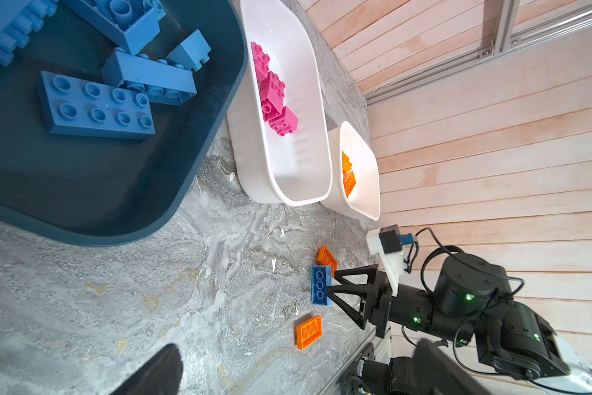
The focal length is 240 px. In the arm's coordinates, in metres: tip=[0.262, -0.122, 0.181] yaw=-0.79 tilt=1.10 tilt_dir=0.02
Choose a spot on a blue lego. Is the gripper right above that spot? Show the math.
Blue lego: at (85, 108)
Spot straight below the gripper: (121, 319)
Gap right in the image ≈ -0.051 m
Gap up in the image ≈ 0.138 m
Image right, in the arm's axes = (cos(yaw), sin(yaw)) = (cos(-0.79), sin(-0.79)) = (0.704, -0.710)
Image up, in the arm's axes = (-sin(yaw), cos(yaw)) = (0.710, 0.704)
Move = gap right · image right + gap up · image up = -0.051 · (0.704, -0.710) + 0.138 · (0.710, 0.704) = (0.062, 0.133) m
Target = tip + move = (0.262, -0.122) + (0.062, 0.133) = (0.324, 0.011) m
Length of the move = √(0.062² + 0.133²) = 0.147 m
Lined up (within 0.02 m)? 0.147 ≥ 0.02, so no
